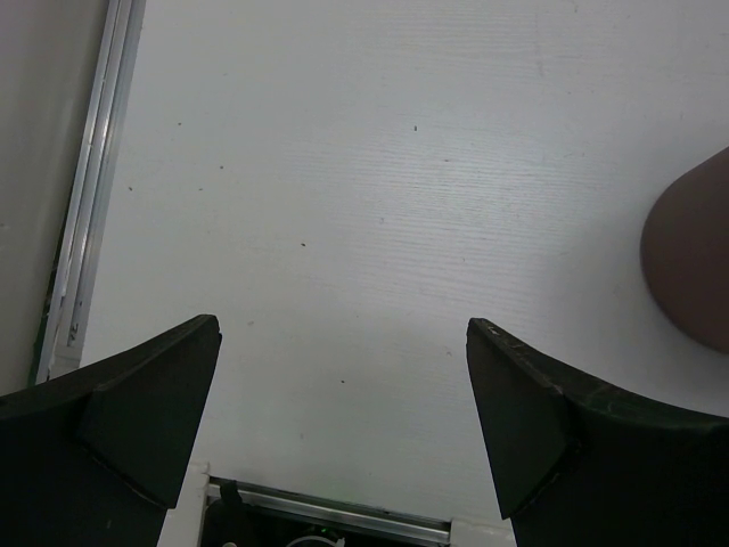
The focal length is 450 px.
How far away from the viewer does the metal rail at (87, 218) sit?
16.9 inches.
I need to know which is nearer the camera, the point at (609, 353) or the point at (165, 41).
The point at (609, 353).
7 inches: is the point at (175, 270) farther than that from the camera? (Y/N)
Y.
